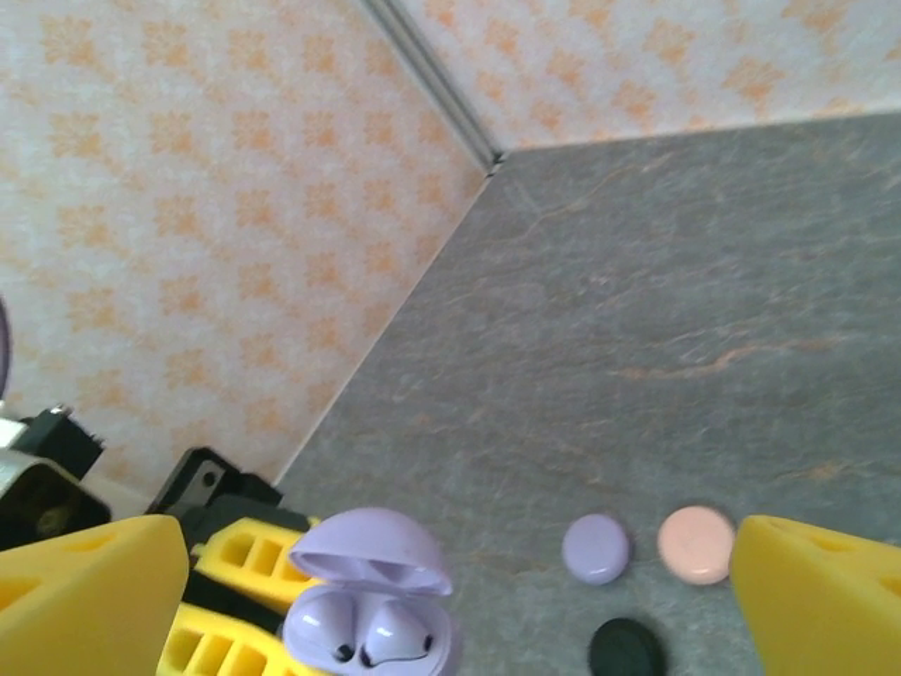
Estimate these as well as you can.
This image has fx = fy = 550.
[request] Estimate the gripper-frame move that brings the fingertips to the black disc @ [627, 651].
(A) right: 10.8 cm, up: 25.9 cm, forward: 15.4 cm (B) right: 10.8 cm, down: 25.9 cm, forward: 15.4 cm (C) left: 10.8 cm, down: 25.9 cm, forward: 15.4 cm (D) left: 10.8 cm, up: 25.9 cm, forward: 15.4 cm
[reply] (B)
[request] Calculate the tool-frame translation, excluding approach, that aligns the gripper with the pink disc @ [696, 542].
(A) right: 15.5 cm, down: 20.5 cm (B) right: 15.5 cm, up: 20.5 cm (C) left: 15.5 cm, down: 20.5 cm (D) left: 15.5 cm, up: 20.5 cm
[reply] (A)
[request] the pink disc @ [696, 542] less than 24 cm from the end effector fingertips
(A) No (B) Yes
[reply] (A)
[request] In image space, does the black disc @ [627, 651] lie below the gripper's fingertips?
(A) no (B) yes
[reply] (B)
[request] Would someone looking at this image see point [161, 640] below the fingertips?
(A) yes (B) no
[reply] (A)
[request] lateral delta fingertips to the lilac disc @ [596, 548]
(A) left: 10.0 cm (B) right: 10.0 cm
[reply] (B)
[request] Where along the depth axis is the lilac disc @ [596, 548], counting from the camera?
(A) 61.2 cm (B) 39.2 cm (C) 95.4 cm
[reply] (B)
